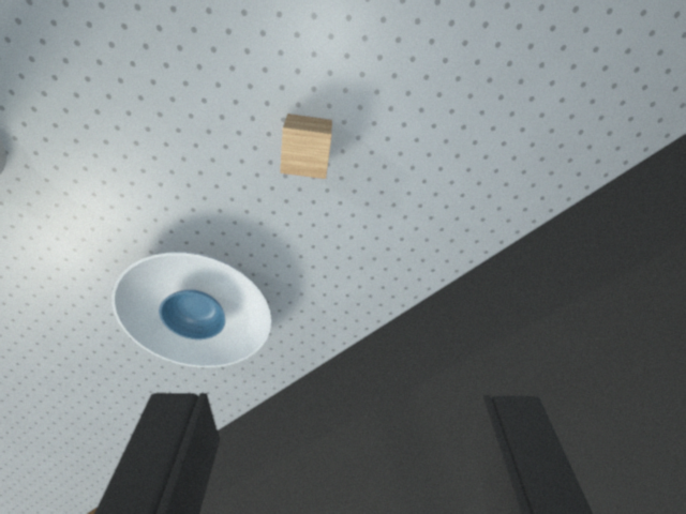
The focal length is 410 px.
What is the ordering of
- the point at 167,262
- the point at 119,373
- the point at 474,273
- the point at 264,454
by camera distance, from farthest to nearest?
the point at 264,454 → the point at 474,273 → the point at 119,373 → the point at 167,262

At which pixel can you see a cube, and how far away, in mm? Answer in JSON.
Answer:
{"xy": [306, 146], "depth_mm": 371}

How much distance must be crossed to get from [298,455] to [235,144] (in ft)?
2.46

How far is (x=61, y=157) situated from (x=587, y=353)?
719 mm

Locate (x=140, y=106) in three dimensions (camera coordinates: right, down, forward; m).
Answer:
(-0.192, -0.143, 0.392)

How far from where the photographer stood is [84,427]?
69.2 cm

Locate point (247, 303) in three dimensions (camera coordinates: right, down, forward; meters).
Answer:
(-0.122, 0.059, 0.525)

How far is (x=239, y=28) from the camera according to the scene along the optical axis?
1.165ft

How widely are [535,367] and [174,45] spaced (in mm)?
649

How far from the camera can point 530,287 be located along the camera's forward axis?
0.76m

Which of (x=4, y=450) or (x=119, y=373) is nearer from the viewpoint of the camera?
(x=119, y=373)

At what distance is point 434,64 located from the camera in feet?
1.23

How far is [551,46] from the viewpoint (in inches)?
14.40

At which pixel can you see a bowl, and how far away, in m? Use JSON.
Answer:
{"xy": [195, 275], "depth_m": 0.504}

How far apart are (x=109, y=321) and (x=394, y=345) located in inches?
22.62

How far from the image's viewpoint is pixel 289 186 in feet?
1.45

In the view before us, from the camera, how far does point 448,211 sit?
461mm

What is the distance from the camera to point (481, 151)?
421 millimetres

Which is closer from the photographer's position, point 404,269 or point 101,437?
point 404,269
